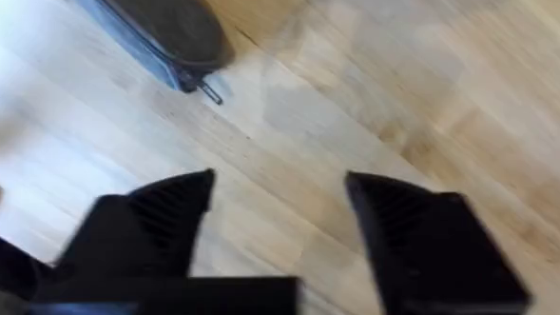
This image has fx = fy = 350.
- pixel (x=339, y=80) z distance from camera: 15 inches
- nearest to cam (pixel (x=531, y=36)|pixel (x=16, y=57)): pixel (x=531, y=36)
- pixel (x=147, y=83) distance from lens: 15 inches
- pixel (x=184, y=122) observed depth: 16 inches
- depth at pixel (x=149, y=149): 17 inches
